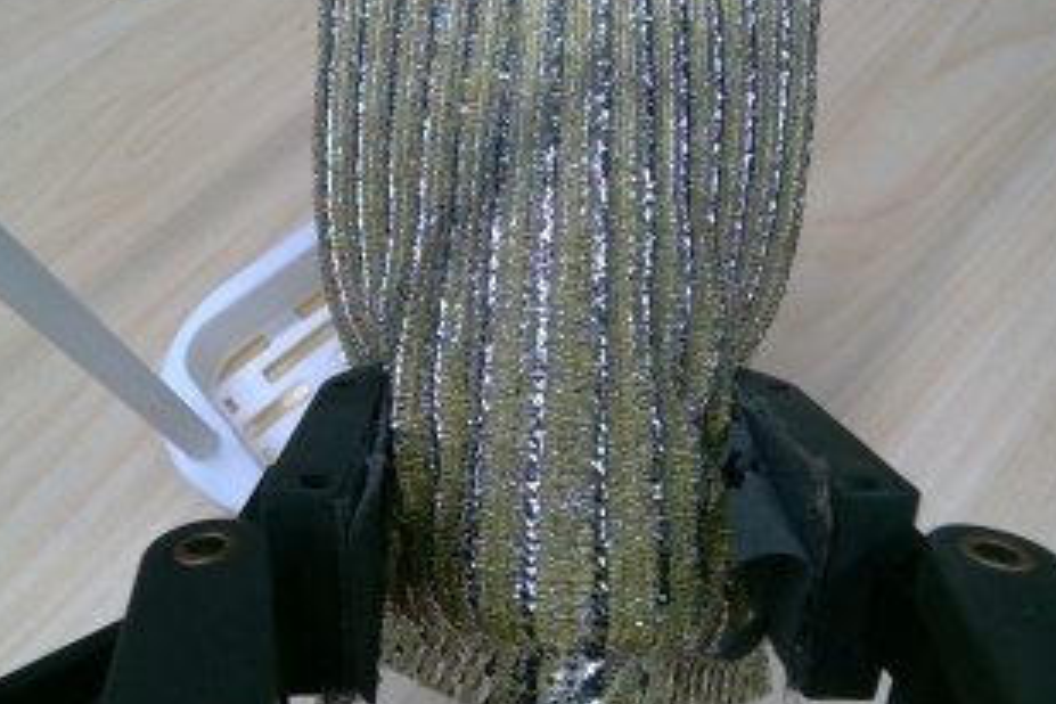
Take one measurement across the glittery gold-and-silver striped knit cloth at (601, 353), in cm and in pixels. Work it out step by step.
Actual size ≈ 5.4 cm
Edges: (350, 353), (746, 353)
Size in pixels = 746 − 350 = 396 px
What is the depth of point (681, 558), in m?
0.082
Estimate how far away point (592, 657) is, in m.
0.081
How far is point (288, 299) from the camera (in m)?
0.183
